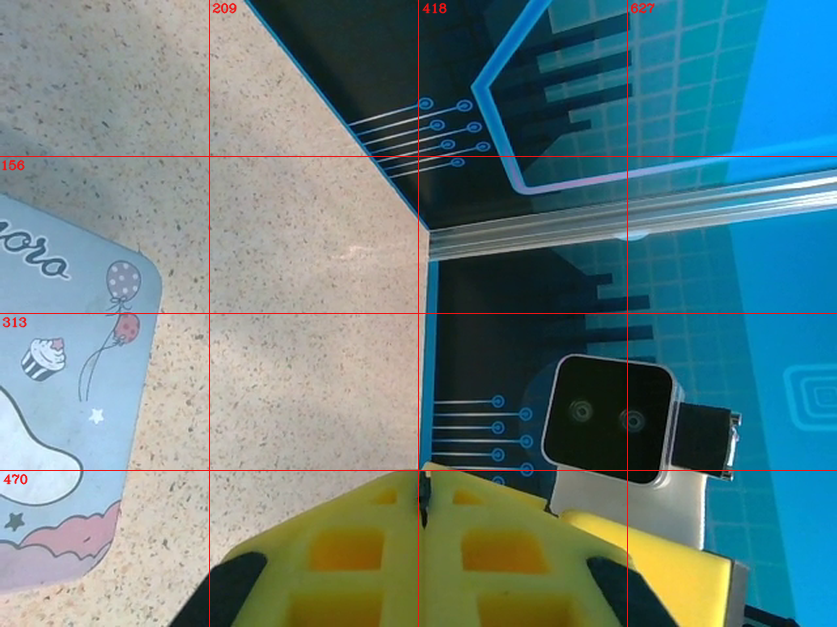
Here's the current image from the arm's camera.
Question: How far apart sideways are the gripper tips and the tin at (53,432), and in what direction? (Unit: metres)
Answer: left: 0.134 metres

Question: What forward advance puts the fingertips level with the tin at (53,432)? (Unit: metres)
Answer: around 0.072 metres

